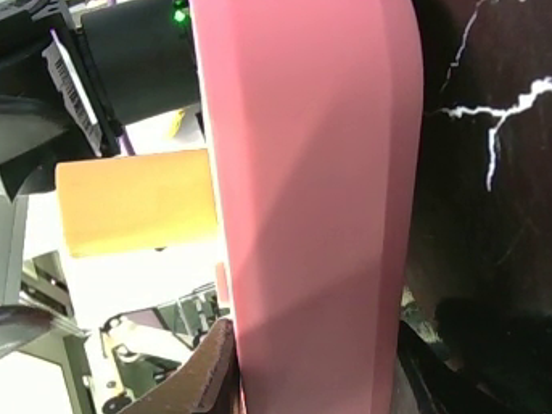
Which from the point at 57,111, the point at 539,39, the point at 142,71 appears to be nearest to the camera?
the point at 539,39

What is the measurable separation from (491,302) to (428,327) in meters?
0.043

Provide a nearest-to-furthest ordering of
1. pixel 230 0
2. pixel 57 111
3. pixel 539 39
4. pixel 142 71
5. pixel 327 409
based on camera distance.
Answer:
pixel 539 39
pixel 230 0
pixel 327 409
pixel 57 111
pixel 142 71

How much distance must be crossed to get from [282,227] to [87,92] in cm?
27.5

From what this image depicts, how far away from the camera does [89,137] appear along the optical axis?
0.344m

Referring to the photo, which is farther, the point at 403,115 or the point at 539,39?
the point at 403,115

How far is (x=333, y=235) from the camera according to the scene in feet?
0.313

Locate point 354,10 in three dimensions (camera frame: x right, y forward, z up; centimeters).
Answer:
(1.0, 8.2, 2.5)

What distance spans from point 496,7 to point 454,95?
1.9 centimetres

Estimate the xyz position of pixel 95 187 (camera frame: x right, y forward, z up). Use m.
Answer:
(-0.050, 0.180, 0.005)

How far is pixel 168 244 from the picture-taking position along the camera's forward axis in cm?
18.6

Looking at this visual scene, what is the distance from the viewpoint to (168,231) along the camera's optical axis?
0.181m

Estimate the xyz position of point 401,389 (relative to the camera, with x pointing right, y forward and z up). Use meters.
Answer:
(0.019, 0.095, -0.028)

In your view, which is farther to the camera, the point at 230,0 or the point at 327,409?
the point at 327,409

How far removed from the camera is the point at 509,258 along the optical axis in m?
0.085

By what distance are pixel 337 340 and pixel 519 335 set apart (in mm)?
32

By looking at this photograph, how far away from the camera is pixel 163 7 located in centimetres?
33.5

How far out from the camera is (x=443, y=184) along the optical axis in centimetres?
10.2

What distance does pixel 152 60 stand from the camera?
335mm

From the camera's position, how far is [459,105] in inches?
3.39

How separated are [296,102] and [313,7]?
0.012 meters

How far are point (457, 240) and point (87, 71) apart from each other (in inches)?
11.01
